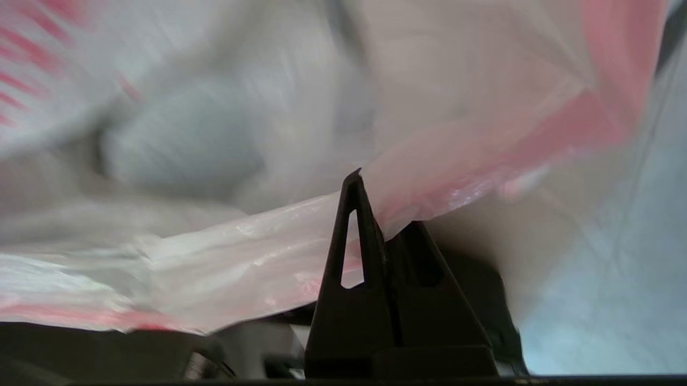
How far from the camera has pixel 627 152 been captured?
45.0 centimetres

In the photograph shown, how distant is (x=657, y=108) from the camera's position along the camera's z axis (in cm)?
40.2

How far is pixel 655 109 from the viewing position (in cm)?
40.4

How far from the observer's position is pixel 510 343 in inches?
18.14

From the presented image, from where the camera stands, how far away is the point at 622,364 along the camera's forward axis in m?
0.70
